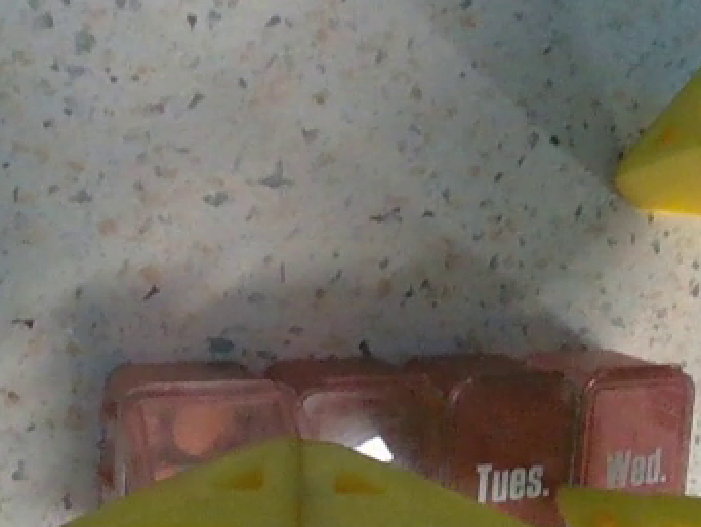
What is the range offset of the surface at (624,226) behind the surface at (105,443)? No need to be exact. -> approximately 2 in
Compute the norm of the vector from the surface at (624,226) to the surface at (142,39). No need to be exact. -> approximately 4 in
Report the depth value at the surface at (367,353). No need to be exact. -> approximately 6 in
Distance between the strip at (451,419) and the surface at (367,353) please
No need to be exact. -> approximately 1 in
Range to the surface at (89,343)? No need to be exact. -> approximately 5 in
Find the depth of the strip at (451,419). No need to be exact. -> approximately 6 in
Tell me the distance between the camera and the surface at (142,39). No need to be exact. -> approximately 5 in
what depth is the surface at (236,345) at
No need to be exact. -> approximately 6 in
